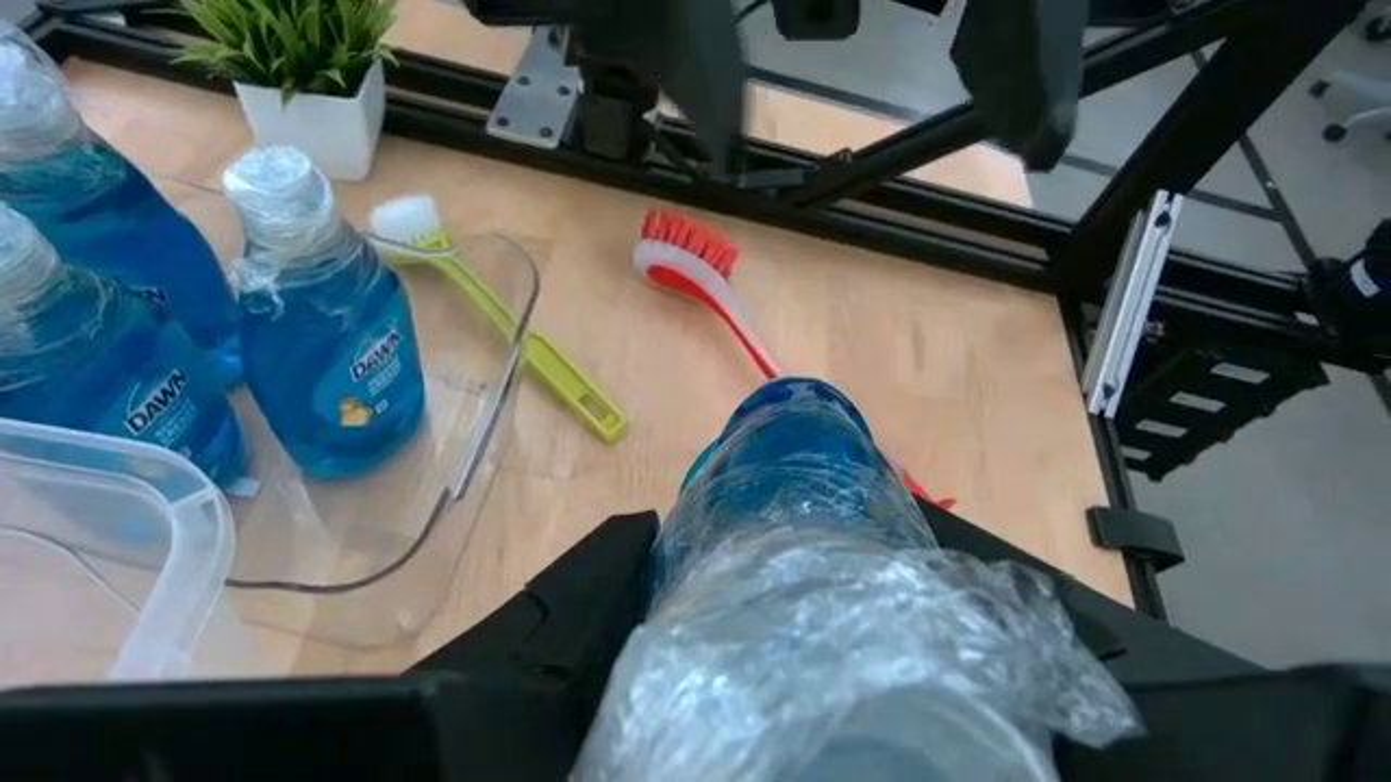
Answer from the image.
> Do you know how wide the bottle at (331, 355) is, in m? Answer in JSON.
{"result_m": 0.062}
